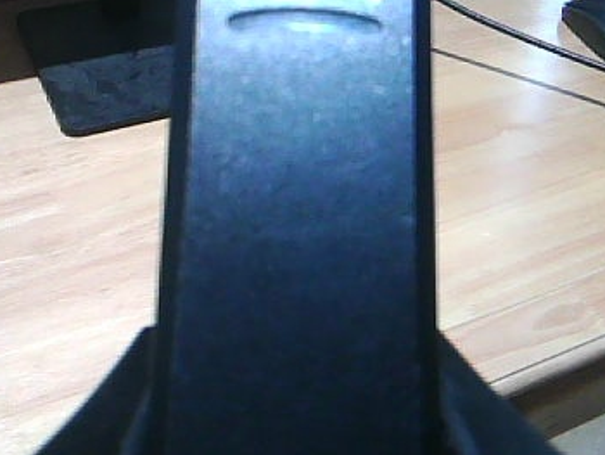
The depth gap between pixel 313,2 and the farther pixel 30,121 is 511 mm.
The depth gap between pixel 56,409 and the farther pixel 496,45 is 293 mm.
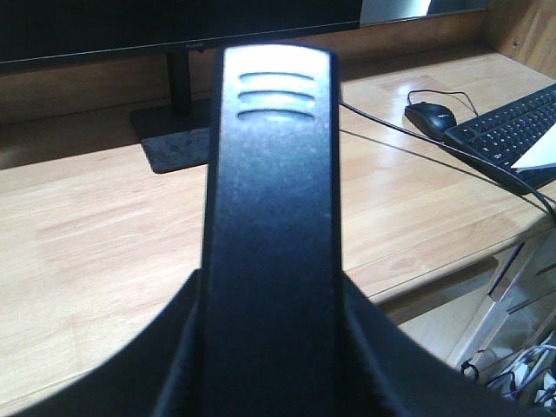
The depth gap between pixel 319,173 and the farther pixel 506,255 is 603 mm.
